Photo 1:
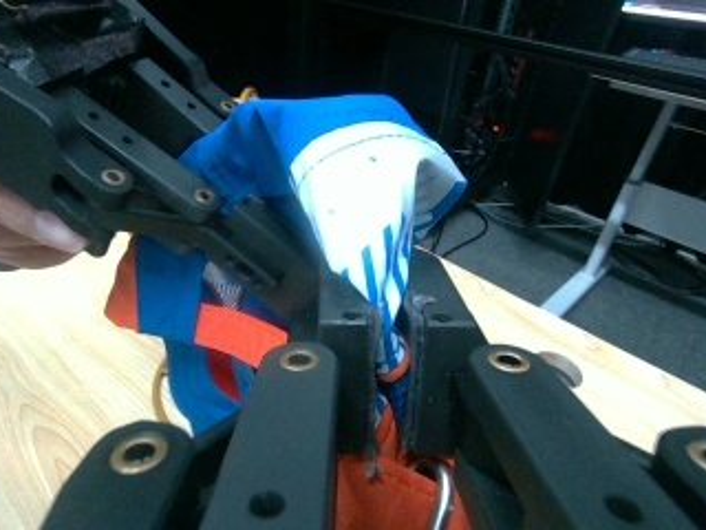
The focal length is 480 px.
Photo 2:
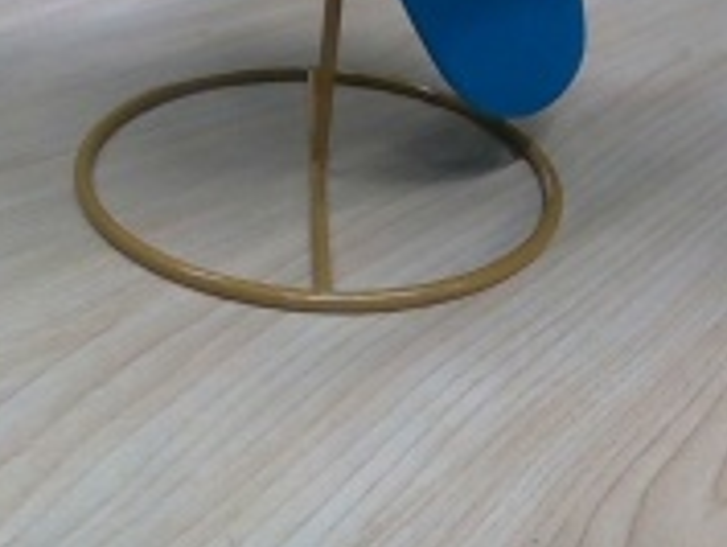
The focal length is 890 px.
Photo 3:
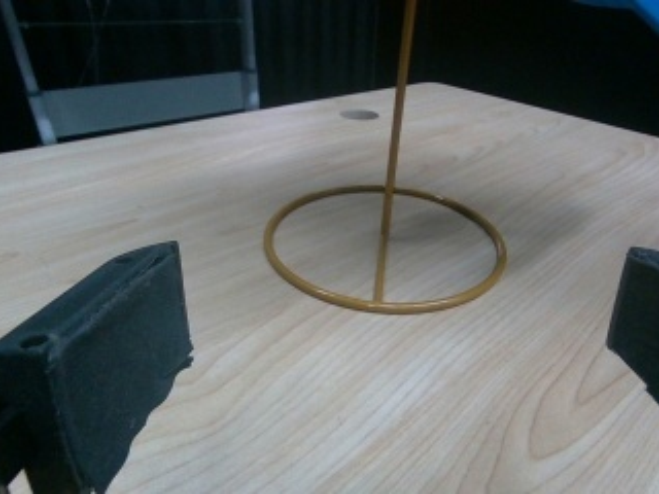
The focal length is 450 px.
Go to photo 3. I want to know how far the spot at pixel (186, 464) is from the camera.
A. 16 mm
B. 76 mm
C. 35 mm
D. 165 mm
D

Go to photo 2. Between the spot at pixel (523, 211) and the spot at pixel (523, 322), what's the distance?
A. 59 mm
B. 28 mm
A

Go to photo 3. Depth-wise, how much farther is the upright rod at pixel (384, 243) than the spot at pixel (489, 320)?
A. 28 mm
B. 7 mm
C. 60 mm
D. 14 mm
C

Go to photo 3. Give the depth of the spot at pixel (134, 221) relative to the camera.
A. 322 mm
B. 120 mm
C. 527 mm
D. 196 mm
A

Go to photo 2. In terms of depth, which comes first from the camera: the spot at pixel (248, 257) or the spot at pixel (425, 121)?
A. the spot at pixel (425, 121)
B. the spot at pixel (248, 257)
B

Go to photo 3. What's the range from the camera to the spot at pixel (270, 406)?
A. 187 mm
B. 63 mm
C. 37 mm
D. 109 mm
A

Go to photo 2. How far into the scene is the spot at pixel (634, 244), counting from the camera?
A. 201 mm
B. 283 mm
B

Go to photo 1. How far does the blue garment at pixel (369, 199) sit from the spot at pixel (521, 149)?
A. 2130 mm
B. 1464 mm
A

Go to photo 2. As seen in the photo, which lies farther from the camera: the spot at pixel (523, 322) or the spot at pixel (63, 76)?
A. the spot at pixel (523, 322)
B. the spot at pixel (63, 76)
B

